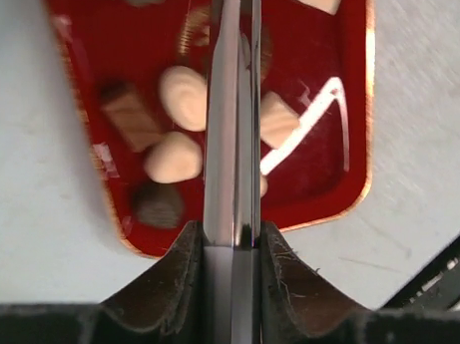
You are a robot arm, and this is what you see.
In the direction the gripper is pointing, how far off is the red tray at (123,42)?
Approx. 124 millimeters.

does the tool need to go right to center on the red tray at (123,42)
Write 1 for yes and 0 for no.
0

